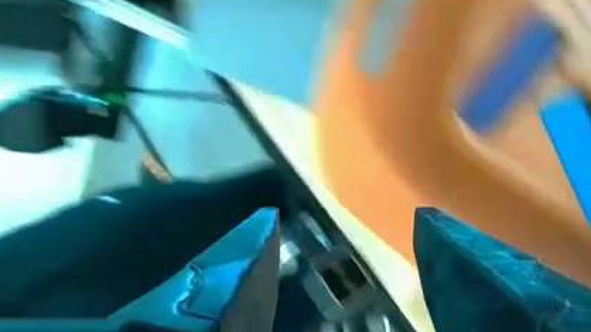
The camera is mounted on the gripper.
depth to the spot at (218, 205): 18.2 in
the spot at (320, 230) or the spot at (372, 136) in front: the spot at (372, 136)
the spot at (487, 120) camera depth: 11.5 in
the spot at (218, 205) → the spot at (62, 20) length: 94.8 in
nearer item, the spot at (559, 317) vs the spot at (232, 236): the spot at (559, 317)
